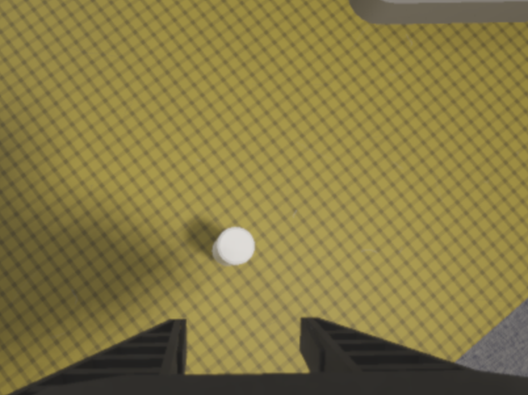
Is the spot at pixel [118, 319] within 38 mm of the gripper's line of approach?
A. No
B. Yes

A

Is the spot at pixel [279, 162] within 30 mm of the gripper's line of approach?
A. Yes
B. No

B

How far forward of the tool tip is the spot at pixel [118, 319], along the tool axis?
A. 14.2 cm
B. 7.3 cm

A

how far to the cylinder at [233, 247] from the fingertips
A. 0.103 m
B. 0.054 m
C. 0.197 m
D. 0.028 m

A

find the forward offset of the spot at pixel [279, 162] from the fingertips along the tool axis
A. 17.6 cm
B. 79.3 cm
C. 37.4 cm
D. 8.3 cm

A

